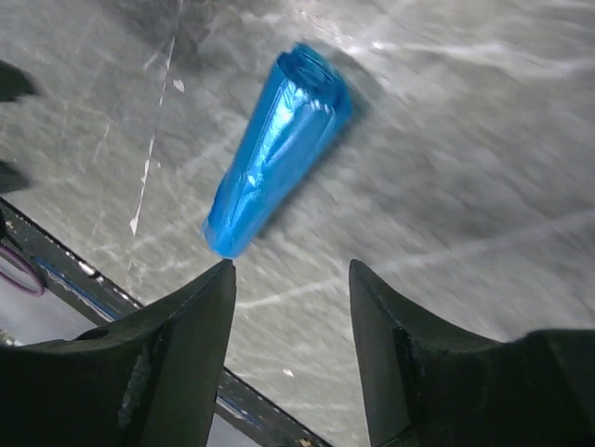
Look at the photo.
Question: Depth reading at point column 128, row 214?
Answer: 11.0 in.

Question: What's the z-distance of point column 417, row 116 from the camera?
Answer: 5.8 in.

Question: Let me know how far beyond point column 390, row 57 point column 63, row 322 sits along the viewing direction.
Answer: 14.6 in.

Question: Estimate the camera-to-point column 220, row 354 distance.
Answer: 4.8 in.

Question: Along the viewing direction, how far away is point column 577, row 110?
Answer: 4.8 in.

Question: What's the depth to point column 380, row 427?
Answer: 3.4 in.

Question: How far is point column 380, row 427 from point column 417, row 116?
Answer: 4.4 in.

